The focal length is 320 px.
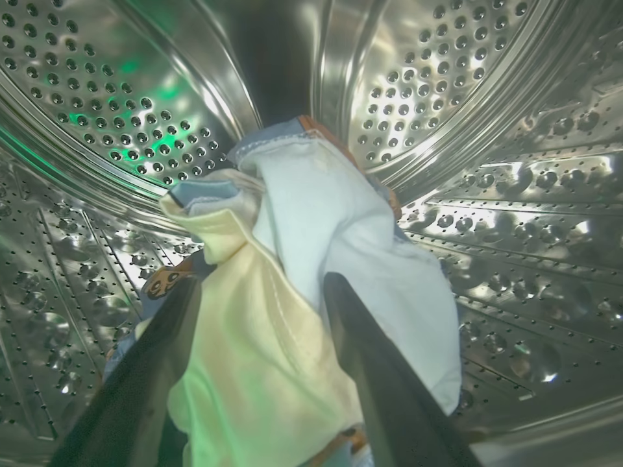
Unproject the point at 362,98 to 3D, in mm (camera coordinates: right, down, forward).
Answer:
(39, -107, 257)

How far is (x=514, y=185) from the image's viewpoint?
259mm

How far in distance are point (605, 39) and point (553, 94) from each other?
1.62 inches

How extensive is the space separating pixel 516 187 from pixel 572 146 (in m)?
0.041

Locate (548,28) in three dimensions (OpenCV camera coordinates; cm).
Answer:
(16.5, -14.3, 23.2)

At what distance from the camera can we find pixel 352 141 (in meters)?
0.279

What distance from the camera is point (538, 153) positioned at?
252 millimetres

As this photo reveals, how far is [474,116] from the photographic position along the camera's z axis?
0.275 metres

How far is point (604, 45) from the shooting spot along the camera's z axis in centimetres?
21.8

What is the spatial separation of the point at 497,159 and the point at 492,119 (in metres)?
0.032

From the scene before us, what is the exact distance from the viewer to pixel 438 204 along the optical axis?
0.296 metres

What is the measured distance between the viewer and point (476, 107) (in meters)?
0.272

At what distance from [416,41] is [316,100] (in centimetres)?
8.4

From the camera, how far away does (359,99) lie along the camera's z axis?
0.257m

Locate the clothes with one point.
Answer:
(278,336)
